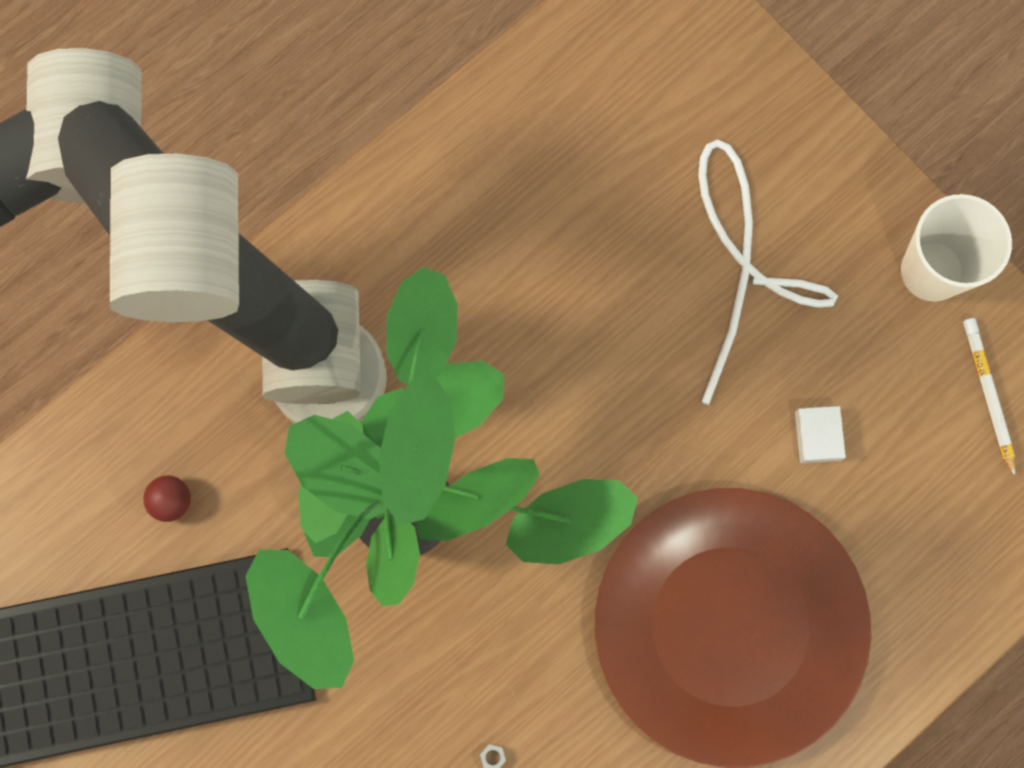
The pencil at (x=990, y=392) appears at a camera distance of one hundred thirty-three centimetres.
The distance between the camera and the ball at (x=167, y=498) comes out to one hundred twenty-eight centimetres.
Along the camera's viewing axis, the block at (x=820, y=434) is one hundred thirty-two centimetres out.
As for pixel (x=430, y=316) and pixel (x=458, y=344), the farther away is pixel (x=458, y=344).
The camera sees the nut at (x=492, y=748) at a depth of one hundred twenty-seven centimetres.
Pixel (x=225, y=640) appears at a camera distance of one hundred twenty-eight centimetres.
